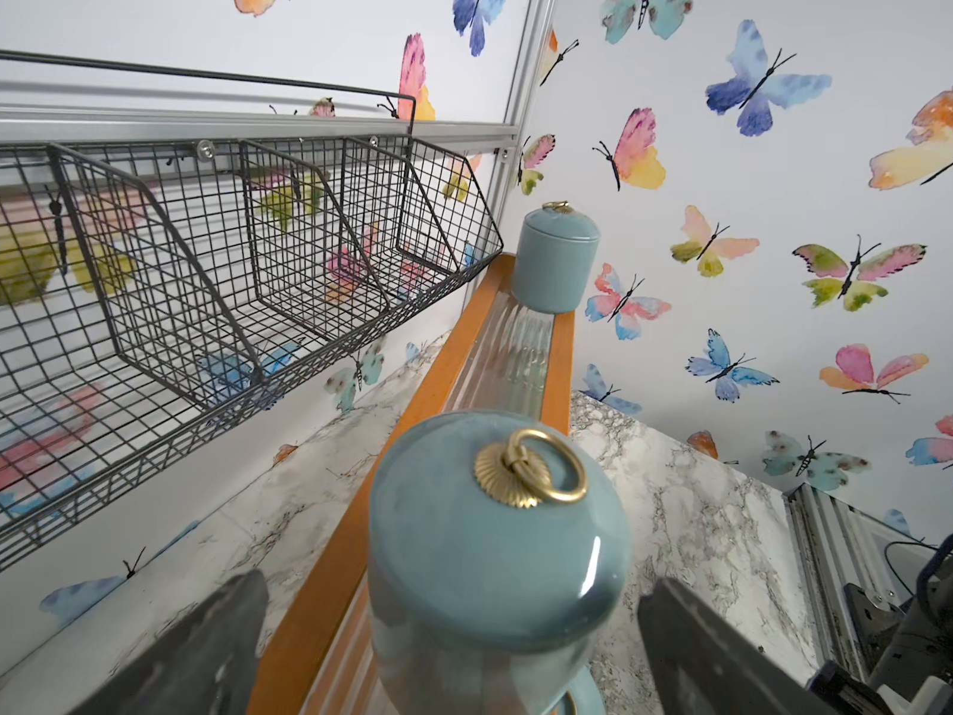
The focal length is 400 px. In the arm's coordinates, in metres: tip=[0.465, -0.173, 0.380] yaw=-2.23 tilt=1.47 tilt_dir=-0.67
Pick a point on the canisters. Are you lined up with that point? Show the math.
Canisters: at (497, 557)
Going straight down, the gripper lands at: (448, 598)
Error right in the picture ≈ 0.011 m
Error up in the picture ≈ 0.007 m
Picture right, in the arm's axes = (cos(yaw), sin(yaw)) = (cos(-2.23), sin(-2.23)) = (-0.612, -0.790)
Picture up, in the arm's axes = (-sin(yaw), cos(yaw)) = (0.790, -0.612)
Move = error right × picture right + error up × picture up = 0.011 × (-0.612, -0.790) + 0.007 × (0.790, -0.612) = (-0.001, -0.013) m
Goal = tip + move = (0.465, -0.173) + (-0.001, -0.013) = (0.464, -0.186) m
Length of the move = √((-0.001)² + (-0.013)²) = 0.013 m
Lined up (within 0.02 m)? 0.013 < 0.02, so yes
